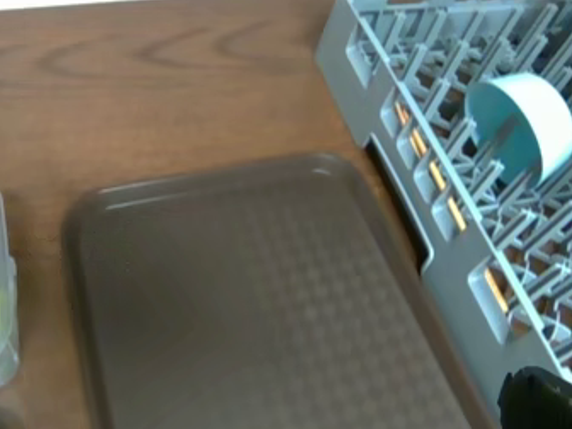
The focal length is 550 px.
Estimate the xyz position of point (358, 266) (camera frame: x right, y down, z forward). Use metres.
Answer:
(0.066, 0.049, 0.528)

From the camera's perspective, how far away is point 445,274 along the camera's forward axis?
52.1 cm

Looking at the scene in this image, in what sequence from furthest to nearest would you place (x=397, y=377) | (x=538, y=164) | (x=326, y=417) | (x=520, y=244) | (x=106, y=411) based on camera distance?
(x=520, y=244), (x=538, y=164), (x=397, y=377), (x=326, y=417), (x=106, y=411)

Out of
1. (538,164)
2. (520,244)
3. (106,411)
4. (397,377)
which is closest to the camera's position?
(106,411)

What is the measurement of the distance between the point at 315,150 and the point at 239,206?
0.375ft

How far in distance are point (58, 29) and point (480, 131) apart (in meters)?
0.483

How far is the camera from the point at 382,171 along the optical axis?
0.604 meters

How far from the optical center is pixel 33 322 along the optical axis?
1.433 ft

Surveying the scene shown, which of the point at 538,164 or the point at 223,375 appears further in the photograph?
the point at 538,164

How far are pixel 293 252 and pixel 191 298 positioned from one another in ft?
0.350

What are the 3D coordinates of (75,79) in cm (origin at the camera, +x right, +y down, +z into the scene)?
(-23.1, -14.8, 58.8)

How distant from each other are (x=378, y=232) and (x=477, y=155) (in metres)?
0.133

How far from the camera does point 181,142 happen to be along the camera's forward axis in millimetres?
569

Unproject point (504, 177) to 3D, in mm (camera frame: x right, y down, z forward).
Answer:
(217, -37, 569)

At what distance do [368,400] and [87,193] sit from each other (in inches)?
12.25

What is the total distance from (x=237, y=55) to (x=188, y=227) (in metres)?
0.253

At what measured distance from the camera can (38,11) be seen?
63.4 centimetres

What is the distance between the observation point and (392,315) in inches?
19.95

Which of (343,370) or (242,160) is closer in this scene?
(343,370)

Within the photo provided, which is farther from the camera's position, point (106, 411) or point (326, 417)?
point (326, 417)

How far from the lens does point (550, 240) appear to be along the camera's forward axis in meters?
0.581

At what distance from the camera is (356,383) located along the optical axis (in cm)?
46.5

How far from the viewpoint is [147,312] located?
1.507 feet
